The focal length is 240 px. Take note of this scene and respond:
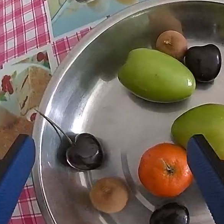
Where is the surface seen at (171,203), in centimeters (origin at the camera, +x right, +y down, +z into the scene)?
(4.1, 6.5, 15.1)

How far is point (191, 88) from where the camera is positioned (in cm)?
15.7

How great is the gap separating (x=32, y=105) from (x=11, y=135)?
36 millimetres

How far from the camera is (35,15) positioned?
0.768 feet

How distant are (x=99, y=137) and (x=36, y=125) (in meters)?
0.051

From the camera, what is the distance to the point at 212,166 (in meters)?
0.082

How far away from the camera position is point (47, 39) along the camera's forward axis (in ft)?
0.726

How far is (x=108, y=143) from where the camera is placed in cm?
18.5

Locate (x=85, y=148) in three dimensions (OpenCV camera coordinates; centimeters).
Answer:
(-1.9, 2.7, 16.9)

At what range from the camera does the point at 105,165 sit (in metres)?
0.182

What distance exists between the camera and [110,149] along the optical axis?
184mm

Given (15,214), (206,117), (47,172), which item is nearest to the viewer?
(206,117)

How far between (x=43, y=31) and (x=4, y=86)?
70mm

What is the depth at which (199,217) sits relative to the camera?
0.158 meters

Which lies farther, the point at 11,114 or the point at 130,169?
the point at 11,114

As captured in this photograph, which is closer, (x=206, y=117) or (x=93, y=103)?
(x=206, y=117)

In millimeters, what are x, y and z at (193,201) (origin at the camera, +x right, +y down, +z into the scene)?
(61, 70, 161)

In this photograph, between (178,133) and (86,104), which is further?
(86,104)

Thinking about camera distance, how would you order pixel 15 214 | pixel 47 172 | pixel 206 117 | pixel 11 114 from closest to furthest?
1. pixel 206 117
2. pixel 47 172
3. pixel 15 214
4. pixel 11 114

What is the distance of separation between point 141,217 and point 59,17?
20.5cm

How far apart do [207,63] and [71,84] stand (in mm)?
104

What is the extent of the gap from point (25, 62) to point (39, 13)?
0.061 m

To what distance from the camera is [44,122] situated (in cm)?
16.7
